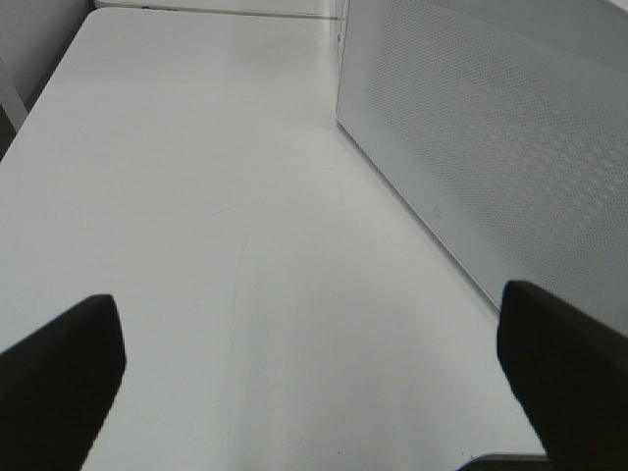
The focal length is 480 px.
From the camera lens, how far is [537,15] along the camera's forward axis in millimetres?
285

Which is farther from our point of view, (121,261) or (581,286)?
(121,261)

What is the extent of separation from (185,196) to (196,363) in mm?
171

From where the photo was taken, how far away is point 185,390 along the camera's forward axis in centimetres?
35.1

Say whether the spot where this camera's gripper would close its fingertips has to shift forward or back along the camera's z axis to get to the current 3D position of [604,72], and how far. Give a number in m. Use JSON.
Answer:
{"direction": "forward", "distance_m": 0.139}

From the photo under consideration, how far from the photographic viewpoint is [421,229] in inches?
18.03

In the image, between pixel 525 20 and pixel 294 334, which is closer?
pixel 525 20

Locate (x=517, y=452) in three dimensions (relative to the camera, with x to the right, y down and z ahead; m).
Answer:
(0.140, 0.163, 0.334)

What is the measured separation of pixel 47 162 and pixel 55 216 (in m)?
0.077

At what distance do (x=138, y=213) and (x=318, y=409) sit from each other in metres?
0.243

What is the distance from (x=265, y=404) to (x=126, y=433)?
95 mm

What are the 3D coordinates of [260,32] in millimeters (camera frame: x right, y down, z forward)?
(-71, -248, 667)

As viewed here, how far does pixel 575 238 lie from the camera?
0.312 meters

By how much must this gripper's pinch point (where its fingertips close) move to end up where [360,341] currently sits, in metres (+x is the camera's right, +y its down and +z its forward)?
(0.038, 0.069, 0.260)

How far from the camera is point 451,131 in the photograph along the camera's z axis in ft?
1.261

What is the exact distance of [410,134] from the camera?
43.3cm

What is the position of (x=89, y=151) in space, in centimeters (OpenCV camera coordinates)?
(-23.1, -6.5, 50.6)

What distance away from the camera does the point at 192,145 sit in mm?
518

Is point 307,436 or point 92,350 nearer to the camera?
point 92,350

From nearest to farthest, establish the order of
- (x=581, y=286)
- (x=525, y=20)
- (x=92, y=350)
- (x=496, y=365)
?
(x=92, y=350)
(x=525, y=20)
(x=581, y=286)
(x=496, y=365)

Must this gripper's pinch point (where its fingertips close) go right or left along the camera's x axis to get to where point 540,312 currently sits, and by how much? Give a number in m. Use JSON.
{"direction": "right", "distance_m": 0.048}

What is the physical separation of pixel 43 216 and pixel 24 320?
0.108 meters

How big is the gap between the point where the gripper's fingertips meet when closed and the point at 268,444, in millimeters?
245

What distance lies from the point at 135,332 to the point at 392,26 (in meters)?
0.323

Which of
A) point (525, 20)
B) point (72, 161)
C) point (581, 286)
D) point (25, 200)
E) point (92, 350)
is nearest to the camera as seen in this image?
point (92, 350)

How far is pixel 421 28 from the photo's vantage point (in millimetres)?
377

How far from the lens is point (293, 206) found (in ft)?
1.535
